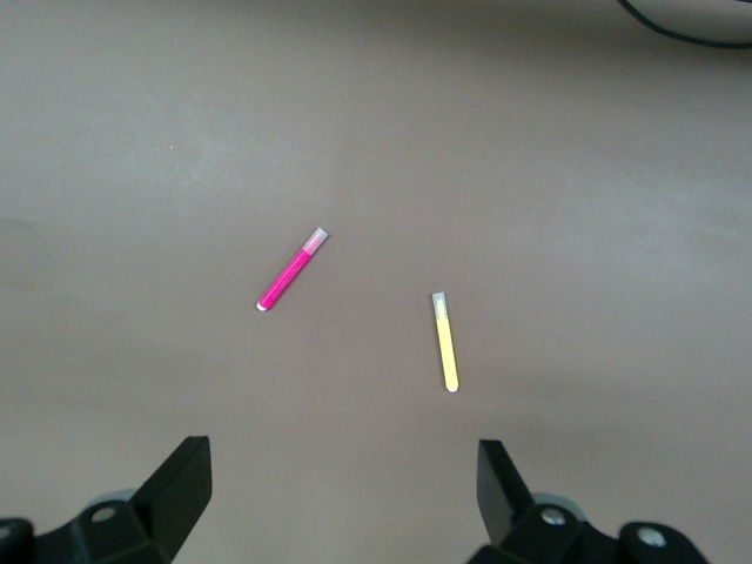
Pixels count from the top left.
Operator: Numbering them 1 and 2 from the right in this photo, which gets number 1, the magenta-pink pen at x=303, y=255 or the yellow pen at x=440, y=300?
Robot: The yellow pen
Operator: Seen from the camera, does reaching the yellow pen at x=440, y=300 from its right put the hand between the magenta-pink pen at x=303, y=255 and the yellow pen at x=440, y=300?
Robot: No
